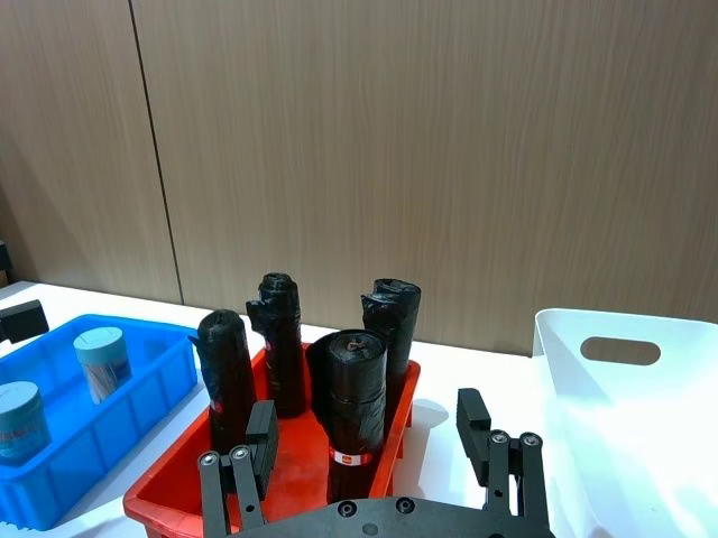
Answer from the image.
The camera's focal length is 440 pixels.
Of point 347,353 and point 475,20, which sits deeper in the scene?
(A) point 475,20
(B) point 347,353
A
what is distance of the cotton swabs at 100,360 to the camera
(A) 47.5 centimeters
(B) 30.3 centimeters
A
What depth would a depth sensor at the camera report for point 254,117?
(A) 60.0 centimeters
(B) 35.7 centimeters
A
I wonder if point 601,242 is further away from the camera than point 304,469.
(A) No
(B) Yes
B
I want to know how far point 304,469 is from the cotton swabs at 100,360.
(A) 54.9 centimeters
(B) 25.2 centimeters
B
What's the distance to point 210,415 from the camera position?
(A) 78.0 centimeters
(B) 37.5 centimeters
B
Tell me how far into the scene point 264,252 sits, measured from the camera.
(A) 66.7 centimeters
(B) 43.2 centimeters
A
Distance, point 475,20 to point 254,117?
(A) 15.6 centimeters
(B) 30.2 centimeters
B
